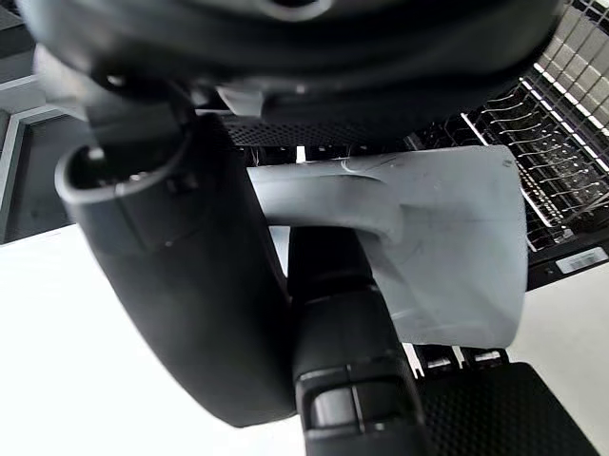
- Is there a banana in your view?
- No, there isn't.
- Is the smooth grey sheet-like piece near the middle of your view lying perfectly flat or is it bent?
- It is bent, with a raised curve in its surface.
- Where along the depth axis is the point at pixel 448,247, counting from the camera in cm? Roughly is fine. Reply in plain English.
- Depth: 9 cm.
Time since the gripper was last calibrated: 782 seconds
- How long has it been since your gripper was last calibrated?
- It has been 782 seconds since the gripper was last calibrated.
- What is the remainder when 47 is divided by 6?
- The remainder is 5, because 6 times 7 is 42 and 47 minus 42 is 5.
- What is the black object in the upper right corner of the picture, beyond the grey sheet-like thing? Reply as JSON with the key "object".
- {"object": "black wire rack or basket"}
